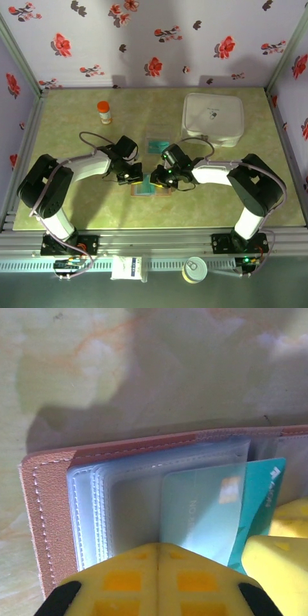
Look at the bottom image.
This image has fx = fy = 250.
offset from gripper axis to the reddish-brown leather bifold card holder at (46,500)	Left: 3 centimetres, up: 3 centimetres.
